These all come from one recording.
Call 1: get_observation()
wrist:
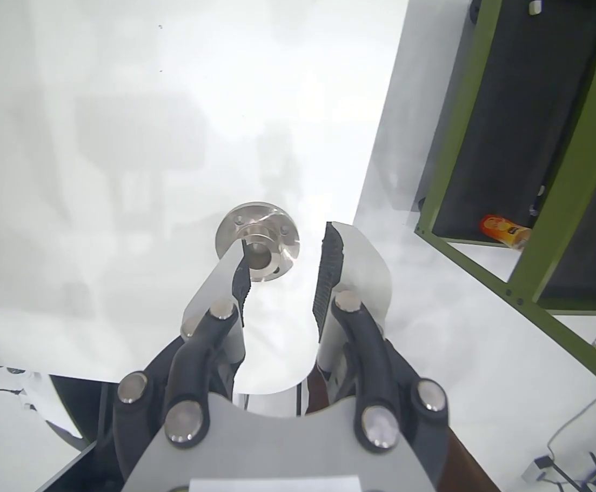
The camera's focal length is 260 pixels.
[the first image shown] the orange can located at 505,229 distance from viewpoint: 66 cm
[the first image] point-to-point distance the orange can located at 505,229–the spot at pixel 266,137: 75 cm
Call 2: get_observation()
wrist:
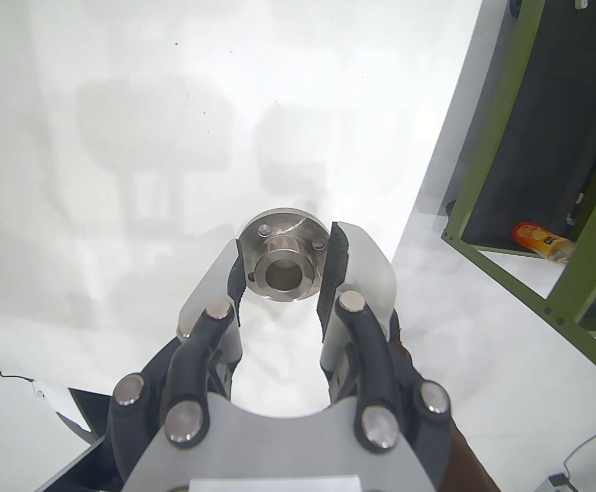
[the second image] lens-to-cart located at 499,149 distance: 57 cm
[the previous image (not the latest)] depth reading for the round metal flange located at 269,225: 16 cm
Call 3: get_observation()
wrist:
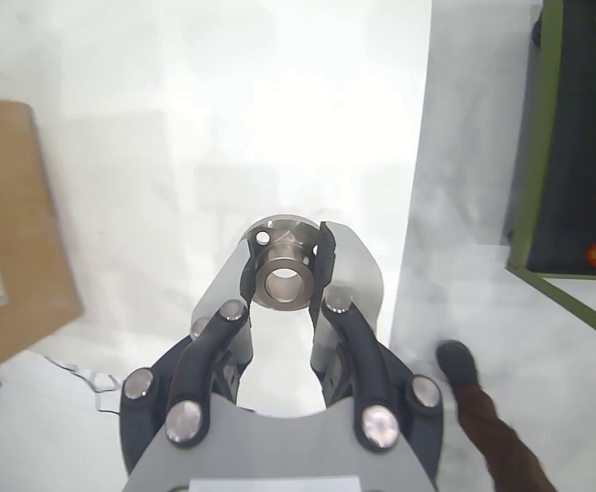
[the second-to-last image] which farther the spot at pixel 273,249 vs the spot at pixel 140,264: The spot at pixel 140,264
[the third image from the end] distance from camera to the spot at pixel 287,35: 13 cm
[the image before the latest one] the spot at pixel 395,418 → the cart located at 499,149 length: 72 cm
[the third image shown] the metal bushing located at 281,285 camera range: 13 cm
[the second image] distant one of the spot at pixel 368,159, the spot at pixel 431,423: The spot at pixel 368,159
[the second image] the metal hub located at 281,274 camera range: 12 cm
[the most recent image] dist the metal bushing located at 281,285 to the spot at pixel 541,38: 81 cm
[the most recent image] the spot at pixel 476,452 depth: 95 cm
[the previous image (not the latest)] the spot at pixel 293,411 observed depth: 21 cm
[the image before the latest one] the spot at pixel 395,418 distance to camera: 6 cm
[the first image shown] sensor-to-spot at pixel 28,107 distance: 13 cm
